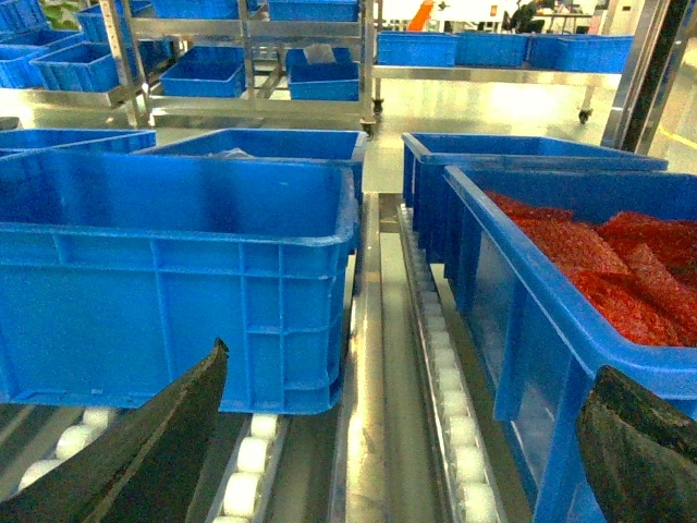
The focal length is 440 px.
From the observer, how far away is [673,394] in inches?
6.88

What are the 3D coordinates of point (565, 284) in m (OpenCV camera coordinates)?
(0.117, 0.008, 0.243)

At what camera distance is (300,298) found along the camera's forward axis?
0.324m

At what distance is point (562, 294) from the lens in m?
0.234

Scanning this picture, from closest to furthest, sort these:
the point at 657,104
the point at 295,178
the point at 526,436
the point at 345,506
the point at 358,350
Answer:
1. the point at 345,506
2. the point at 526,436
3. the point at 358,350
4. the point at 295,178
5. the point at 657,104

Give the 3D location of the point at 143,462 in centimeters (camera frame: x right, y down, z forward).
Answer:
(-3.4, 3.0, 6.9)

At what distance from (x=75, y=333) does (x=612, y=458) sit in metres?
0.366

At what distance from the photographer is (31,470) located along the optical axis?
0.319 meters

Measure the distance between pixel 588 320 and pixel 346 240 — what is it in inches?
6.48

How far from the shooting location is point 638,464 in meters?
0.079

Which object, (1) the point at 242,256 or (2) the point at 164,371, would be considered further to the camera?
(2) the point at 164,371

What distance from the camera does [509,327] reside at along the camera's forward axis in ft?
1.051

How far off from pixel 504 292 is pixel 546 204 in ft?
0.973

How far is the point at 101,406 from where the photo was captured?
1.227ft

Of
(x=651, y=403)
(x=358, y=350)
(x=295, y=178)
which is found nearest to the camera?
(x=651, y=403)

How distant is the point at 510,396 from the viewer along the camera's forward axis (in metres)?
0.342

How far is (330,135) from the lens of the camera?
101.9 cm

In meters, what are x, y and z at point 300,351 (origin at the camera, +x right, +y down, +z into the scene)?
(-0.044, 0.064, 0.346)

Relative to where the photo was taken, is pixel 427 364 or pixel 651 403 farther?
pixel 427 364

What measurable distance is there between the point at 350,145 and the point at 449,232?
500mm

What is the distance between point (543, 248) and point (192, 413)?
0.483 m

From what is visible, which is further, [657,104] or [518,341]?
[657,104]

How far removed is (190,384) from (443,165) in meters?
0.590
